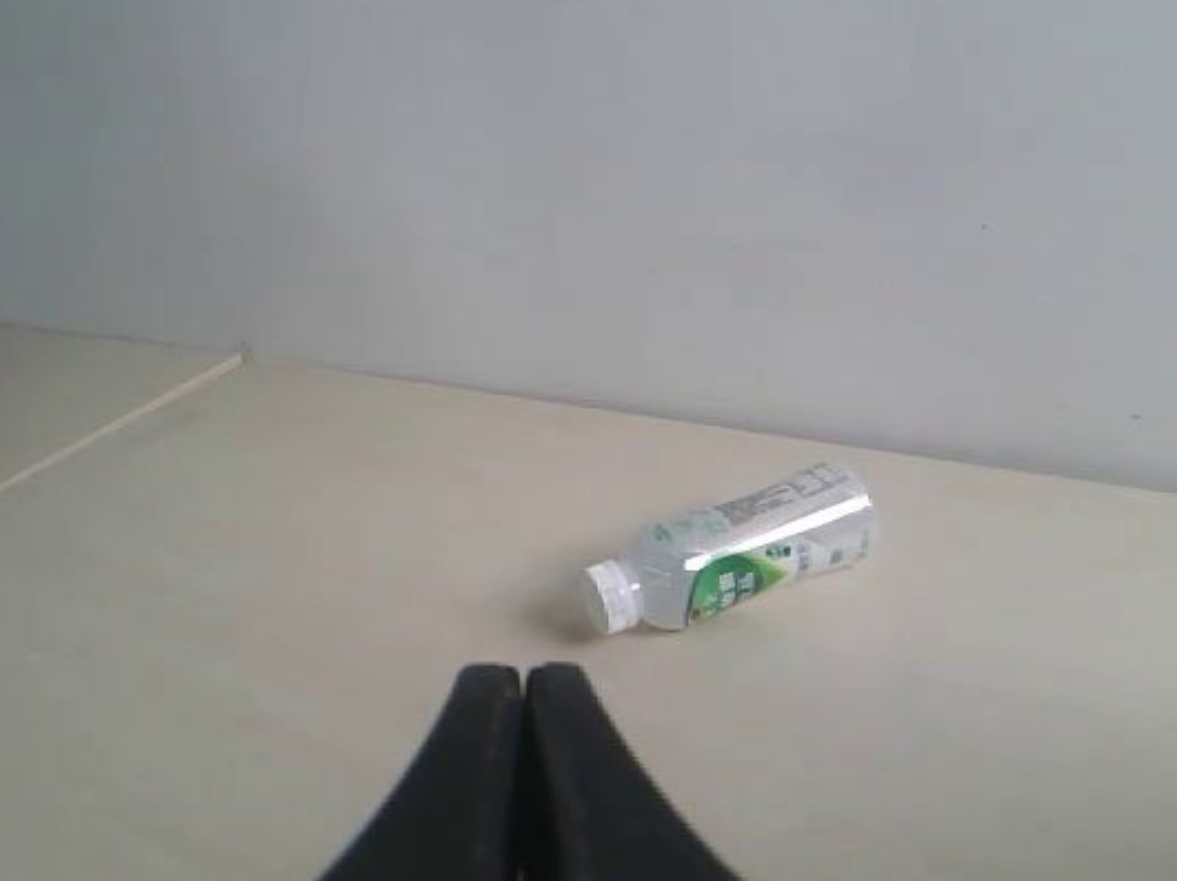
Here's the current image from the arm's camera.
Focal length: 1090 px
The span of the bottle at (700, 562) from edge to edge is 0.054m.
